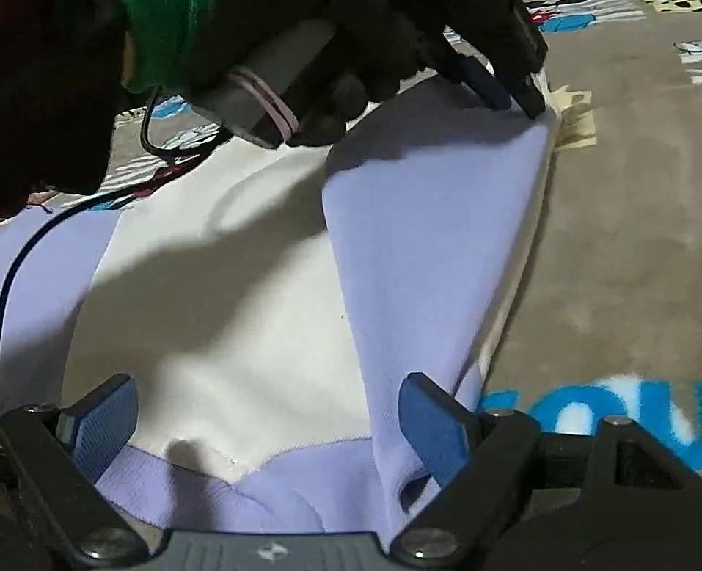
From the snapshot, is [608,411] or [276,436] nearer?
[608,411]

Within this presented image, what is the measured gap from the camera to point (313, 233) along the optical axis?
0.252 metres

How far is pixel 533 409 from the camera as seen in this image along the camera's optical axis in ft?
0.459

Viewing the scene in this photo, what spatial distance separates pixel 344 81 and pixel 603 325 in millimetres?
158

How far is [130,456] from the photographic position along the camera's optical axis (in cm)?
16.4

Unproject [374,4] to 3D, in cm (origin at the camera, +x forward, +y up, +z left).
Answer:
(22.2, 12.5, -1.4)

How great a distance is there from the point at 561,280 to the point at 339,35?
0.143m

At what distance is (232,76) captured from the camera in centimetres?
21.6

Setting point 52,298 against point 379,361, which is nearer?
point 379,361

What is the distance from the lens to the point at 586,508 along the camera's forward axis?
63mm

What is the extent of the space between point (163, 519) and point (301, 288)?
10.9 centimetres

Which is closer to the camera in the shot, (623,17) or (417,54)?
(417,54)

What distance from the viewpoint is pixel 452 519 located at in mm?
65

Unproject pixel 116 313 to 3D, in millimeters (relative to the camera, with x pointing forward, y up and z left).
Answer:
(244, -14, 112)

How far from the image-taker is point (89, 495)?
0.063 metres

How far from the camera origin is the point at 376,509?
0.126 metres

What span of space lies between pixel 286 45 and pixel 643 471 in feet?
0.689

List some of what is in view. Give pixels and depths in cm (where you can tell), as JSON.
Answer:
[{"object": "grey-brown cartoon blanket", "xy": [642, 230], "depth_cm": 19.1}, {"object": "cable", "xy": [4, 296]}]
